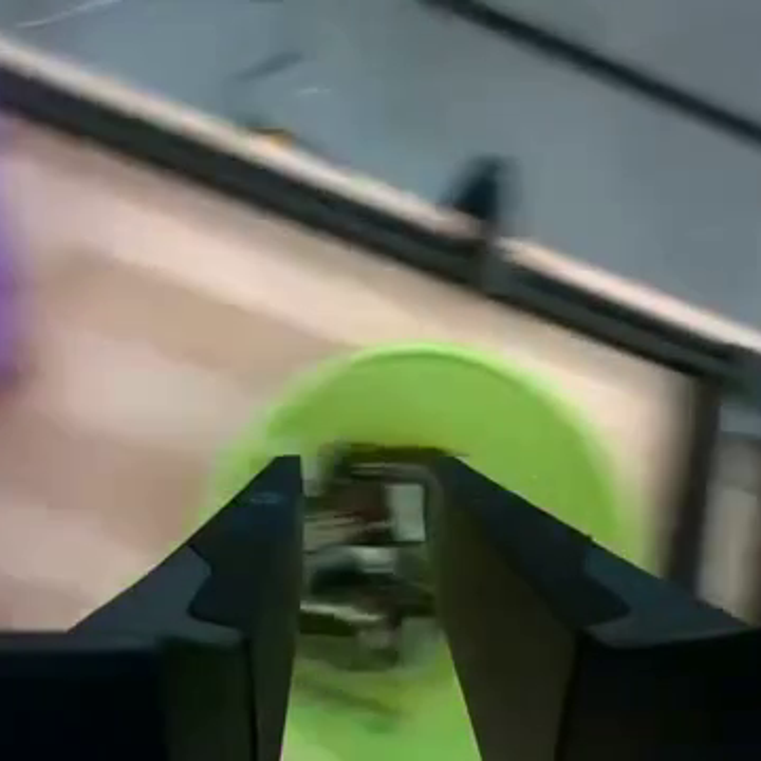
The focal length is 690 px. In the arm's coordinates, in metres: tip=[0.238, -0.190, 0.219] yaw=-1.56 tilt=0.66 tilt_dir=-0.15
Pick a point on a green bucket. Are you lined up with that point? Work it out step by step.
Green bucket: pixel (434, 413)
Spot straight below the gripper: (277, 555)
Gap right in the picture ~ 0.060 m
Gap up in the picture ~ 0.055 m
Picture right, in the arm's axes = (cos(yaw), sin(yaw)) = (cos(-1.56), sin(-1.56)) = (0.011, -1.000)
Picture up, in the arm's axes = (-sin(yaw), cos(yaw)) = (1.000, 0.011)
Move = gap right * picture right + gap up * picture up = 0.060 * (0.011, -1.000) + 0.055 * (1.000, 0.011) = (0.056, -0.059) m
Goal = tip + move = (0.238, -0.190) + (0.056, -0.059) = (0.294, -0.249) m
Length of the move = sqrt(0.056**2 + (-0.059)**2) = 0.081 m
Lined up (within 0.02 m)? 0.081 >= 0.02, so no
